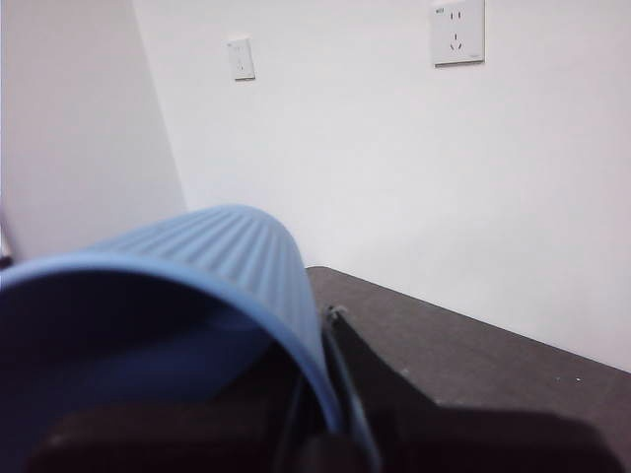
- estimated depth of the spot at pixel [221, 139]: 119.9 cm
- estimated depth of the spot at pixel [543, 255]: 71.0 cm
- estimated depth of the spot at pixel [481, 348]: 76.6 cm
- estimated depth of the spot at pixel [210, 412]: 5.7 cm
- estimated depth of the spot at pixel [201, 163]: 131.3 cm
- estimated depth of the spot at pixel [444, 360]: 75.2 cm
